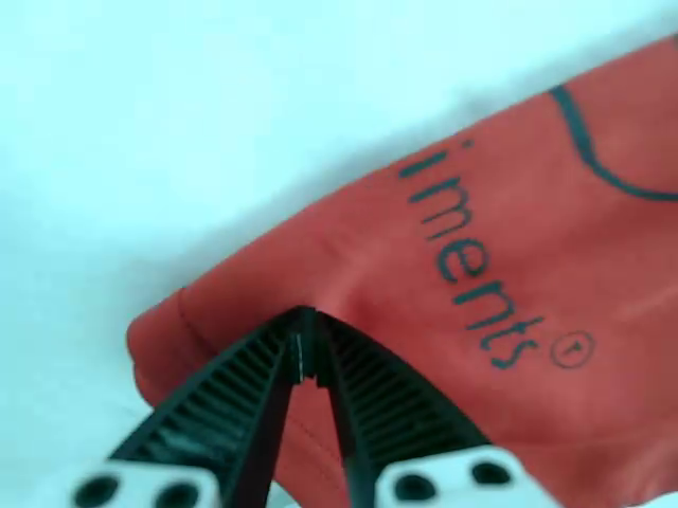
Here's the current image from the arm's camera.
quick q: the surface at (29, 133) under 20 cm from the cam?
=> Yes.
Which is the more faraway one, the surface at (309, 150) or the surface at (551, 428)?
=> surface at (551, 428)
Say which is more distant from the camera: the surface at (77, 213) or the surface at (306, 391).
=> surface at (306, 391)
Find the depth of the surface at (42, 19). Give it in cm. Round it.
=> 10
Find the depth of the surface at (397, 113). Give it in cm. Round it.
=> 11
